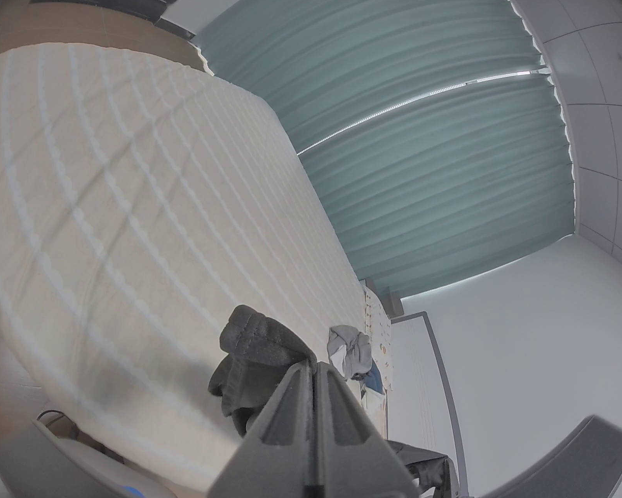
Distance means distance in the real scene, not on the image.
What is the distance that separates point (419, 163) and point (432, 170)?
0.406 feet

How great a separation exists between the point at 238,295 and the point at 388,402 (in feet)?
4.294

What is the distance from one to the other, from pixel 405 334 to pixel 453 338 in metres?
0.397

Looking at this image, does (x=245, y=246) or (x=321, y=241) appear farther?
(x=321, y=241)

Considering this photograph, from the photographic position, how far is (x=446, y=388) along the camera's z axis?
0.956m

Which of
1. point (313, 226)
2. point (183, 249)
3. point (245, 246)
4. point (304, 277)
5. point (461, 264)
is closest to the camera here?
point (183, 249)

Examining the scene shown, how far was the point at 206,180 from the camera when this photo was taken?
453 mm

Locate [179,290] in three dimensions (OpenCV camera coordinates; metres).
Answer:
(-0.225, 0.069, 0.303)

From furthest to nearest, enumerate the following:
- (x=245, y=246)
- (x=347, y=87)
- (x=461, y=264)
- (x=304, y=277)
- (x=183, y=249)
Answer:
1. (x=461, y=264)
2. (x=347, y=87)
3. (x=304, y=277)
4. (x=245, y=246)
5. (x=183, y=249)

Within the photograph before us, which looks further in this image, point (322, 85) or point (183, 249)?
point (322, 85)

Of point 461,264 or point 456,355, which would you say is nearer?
point 456,355

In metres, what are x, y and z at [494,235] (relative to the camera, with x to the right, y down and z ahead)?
(1.735, -0.154, 1.490)

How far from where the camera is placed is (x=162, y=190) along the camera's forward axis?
329 millimetres

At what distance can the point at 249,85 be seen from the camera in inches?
56.27

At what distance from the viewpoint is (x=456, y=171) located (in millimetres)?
1378

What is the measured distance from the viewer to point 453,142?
1.291 meters

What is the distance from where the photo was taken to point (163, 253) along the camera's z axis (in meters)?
0.299

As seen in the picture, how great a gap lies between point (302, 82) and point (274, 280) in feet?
5.333

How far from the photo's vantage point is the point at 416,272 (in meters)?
1.846

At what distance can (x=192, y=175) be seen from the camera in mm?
412

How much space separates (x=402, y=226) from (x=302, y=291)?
52.71 inches

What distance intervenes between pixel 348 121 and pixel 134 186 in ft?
5.148

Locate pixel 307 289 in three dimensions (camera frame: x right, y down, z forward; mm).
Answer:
(-15, 147, 735)
